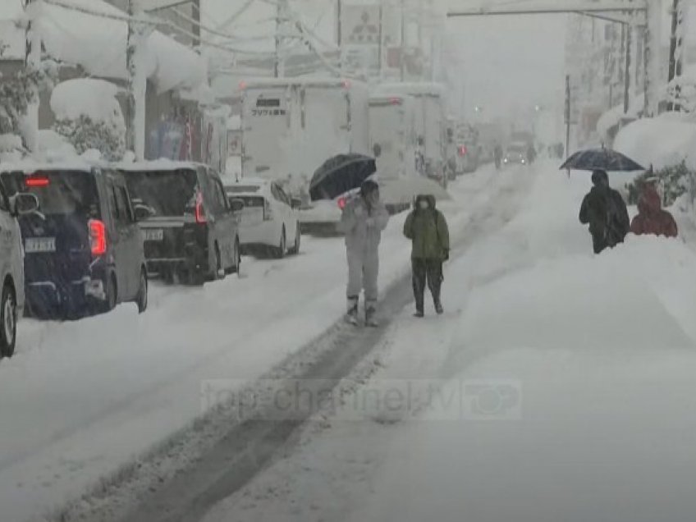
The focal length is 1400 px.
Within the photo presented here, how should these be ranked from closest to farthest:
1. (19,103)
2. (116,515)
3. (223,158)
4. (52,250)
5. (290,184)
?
1. (116,515)
2. (52,250)
3. (19,103)
4. (290,184)
5. (223,158)

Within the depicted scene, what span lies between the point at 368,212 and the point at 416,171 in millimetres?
27749

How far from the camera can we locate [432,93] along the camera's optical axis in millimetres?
51125

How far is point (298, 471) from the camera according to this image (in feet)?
27.3

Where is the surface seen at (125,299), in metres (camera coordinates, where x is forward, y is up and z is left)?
(16.31, -0.45, 2.59)

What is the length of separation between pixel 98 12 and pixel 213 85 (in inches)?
1382

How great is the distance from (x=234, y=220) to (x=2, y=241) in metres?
8.92

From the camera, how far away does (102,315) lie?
15609 millimetres

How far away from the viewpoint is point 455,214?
136 ft

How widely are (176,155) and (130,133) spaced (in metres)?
9.28

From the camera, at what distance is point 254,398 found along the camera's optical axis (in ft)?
36.1

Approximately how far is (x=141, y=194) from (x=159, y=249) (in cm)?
81

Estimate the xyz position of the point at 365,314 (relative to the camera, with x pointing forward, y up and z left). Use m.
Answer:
(16.20, -0.62, -0.20)

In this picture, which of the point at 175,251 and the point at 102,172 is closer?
the point at 102,172

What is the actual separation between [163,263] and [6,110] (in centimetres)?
741

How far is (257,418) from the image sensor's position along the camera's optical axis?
1015cm

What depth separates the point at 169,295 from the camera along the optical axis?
1892 cm

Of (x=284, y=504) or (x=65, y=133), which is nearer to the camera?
(x=284, y=504)

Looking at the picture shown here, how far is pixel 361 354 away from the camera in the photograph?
13633 millimetres

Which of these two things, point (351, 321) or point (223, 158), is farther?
point (223, 158)

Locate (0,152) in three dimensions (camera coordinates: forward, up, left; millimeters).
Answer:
(25797, 2001, 6394)

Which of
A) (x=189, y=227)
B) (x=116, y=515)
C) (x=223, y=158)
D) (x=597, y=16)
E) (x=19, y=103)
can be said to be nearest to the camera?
(x=116, y=515)

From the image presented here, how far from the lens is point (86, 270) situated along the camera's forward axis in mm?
14984
